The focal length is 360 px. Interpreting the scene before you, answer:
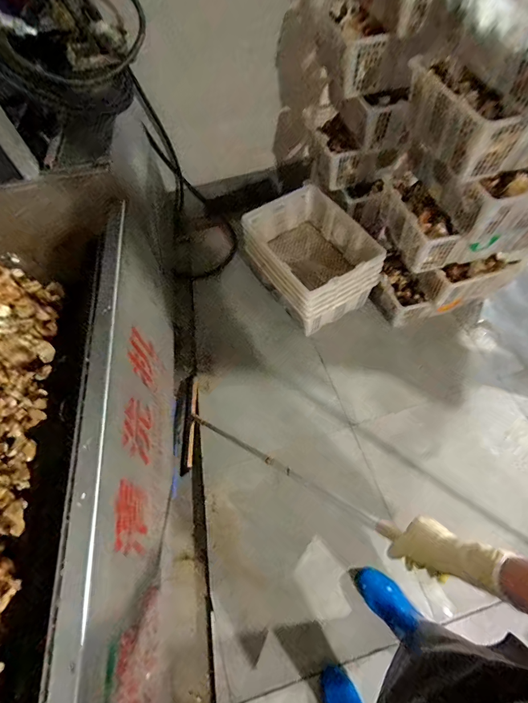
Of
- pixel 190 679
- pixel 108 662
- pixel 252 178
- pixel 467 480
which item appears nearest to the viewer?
pixel 108 662

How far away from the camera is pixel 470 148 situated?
846mm

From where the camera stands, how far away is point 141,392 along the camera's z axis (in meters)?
0.886

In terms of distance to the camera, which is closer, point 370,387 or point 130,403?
point 130,403

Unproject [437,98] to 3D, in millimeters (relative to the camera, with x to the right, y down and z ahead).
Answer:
(434, -635, 892)

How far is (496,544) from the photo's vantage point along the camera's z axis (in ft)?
3.434

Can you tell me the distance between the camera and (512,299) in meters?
1.451

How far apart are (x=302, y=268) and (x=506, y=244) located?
712 mm

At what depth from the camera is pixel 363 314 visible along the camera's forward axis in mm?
1492

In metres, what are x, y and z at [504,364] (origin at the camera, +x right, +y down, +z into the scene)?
(0.920, 0.051, 1.362)

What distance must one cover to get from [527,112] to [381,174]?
0.681 meters

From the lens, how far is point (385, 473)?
118.5 centimetres

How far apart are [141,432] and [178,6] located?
1.816 metres

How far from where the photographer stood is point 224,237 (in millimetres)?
1753

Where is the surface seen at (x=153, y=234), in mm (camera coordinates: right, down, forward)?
(-402, -425, 1291)

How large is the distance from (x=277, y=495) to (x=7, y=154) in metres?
1.191

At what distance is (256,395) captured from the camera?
1371mm

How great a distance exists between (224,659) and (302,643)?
0.222 metres

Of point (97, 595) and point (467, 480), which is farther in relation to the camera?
point (467, 480)

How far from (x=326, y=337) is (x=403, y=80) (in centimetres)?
90.7

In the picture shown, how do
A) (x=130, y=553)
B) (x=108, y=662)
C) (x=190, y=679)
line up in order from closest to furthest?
(x=108, y=662) → (x=130, y=553) → (x=190, y=679)

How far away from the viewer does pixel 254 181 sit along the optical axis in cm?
190.7

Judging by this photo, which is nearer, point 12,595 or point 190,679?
point 12,595
